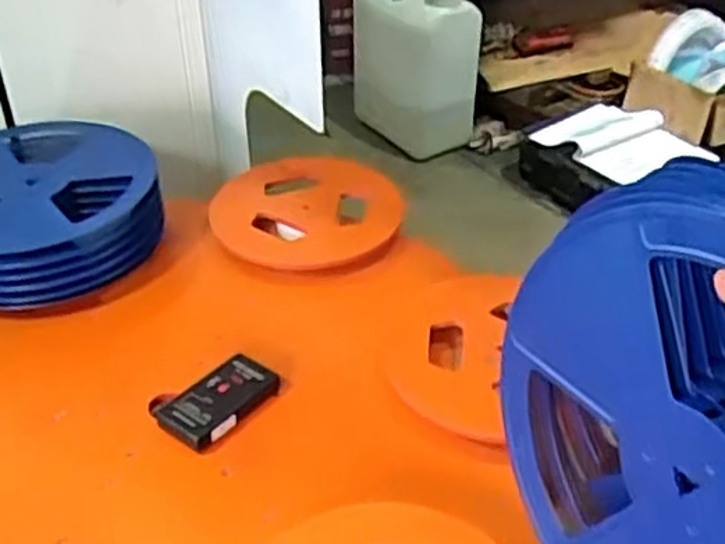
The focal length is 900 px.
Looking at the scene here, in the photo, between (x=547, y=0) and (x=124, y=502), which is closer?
(x=124, y=502)

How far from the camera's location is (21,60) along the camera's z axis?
4.231ft

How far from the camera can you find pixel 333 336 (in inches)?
42.52

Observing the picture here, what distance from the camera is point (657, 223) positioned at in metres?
0.503

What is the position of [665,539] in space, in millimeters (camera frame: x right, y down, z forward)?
(185, 163, 554)

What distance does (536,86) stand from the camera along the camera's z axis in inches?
85.49

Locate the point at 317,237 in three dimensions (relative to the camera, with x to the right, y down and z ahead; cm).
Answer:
(-6.0, -4.6, 120.6)

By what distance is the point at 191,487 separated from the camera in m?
0.923

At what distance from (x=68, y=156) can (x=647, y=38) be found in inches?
62.33

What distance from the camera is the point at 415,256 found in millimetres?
1161

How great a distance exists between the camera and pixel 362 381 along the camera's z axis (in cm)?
102.2

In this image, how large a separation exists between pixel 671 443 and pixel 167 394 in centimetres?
62.6

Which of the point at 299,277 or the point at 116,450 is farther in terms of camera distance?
the point at 299,277

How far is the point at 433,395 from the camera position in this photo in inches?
38.48

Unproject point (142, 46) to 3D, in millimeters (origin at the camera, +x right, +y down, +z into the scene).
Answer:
(-318, -326, 1300)

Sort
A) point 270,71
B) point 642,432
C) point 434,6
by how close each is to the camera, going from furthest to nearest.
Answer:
1. point 434,6
2. point 270,71
3. point 642,432

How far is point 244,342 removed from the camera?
1.074 metres

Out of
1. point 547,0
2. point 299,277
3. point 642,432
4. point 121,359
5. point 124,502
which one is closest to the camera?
point 642,432

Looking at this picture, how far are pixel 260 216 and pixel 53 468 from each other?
0.449 m

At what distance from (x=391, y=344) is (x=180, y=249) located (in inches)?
12.59

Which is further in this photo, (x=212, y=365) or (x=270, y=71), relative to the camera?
(x=270, y=71)

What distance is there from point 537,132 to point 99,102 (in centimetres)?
102.6

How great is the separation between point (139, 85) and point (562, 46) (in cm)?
120.2
